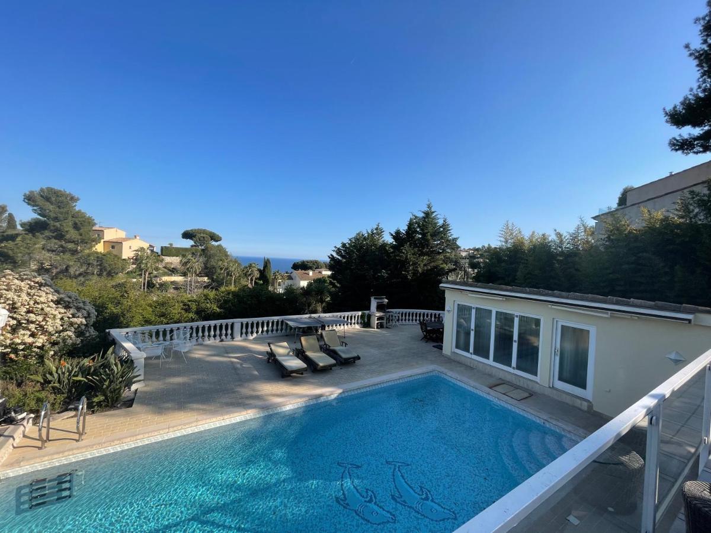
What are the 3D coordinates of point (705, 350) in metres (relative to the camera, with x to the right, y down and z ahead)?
(7.23, 1.73, 6.03)

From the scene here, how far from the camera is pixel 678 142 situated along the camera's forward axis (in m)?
10.4

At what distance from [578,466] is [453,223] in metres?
23.5

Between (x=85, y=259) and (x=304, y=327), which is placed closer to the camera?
(x=304, y=327)

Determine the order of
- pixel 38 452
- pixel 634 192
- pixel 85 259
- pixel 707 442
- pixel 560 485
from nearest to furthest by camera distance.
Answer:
pixel 560 485
pixel 707 442
pixel 38 452
pixel 634 192
pixel 85 259

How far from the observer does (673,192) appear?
54.4 ft

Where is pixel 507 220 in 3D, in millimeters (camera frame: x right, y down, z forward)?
(10986, -3319, 21078)

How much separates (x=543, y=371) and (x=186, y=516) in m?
9.02

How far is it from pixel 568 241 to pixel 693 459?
14.3 metres

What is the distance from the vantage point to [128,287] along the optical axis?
12.6 m

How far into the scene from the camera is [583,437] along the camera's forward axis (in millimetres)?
6348

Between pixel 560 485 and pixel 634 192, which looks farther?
pixel 634 192

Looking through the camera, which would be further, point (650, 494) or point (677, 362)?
point (677, 362)

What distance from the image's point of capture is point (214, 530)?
13.8 feet

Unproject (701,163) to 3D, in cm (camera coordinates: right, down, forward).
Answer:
(1928, -572, 1623)

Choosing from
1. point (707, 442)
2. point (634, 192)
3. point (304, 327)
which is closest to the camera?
point (707, 442)

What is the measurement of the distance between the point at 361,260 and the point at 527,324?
53.8 ft

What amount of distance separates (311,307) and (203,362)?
26.2 feet

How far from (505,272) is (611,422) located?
17.3 metres

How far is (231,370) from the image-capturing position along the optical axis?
9414 millimetres

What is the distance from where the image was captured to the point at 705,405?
126 inches

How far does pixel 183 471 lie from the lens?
5.27 m

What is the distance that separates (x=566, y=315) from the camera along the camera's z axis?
8031 mm
